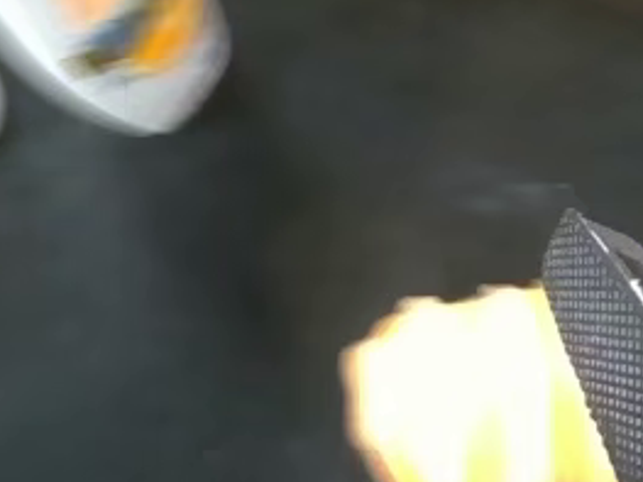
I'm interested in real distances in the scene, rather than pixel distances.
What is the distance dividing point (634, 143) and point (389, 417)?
11.4 cm

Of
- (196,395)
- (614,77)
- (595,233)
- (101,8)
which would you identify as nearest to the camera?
(595,233)

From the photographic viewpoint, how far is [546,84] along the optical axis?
263 mm

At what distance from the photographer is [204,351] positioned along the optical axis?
0.245 meters

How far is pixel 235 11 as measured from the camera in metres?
0.282

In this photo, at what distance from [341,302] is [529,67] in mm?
96

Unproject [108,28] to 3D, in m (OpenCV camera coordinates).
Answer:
(-0.059, -0.058, 0.214)

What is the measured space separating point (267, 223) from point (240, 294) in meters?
0.025

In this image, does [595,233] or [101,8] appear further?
[101,8]

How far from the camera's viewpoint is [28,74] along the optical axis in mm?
283

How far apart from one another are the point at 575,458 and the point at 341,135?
0.120 meters

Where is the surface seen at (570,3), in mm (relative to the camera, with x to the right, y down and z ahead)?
(78, -75, 271)

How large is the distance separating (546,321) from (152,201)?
128 mm

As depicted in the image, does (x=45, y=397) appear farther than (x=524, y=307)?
Yes

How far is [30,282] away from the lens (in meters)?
0.258

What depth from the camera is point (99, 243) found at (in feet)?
0.852

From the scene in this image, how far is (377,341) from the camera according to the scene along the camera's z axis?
224 millimetres

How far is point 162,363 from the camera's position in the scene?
245mm

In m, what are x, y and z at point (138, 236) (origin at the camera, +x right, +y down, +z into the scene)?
(-0.061, -0.002, 0.259)

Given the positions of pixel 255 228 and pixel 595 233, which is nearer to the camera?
pixel 595 233

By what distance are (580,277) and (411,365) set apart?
0.098m

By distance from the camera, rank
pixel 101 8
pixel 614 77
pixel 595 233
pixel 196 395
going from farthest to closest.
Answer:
pixel 614 77 > pixel 196 395 > pixel 101 8 > pixel 595 233

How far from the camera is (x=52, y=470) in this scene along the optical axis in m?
0.238
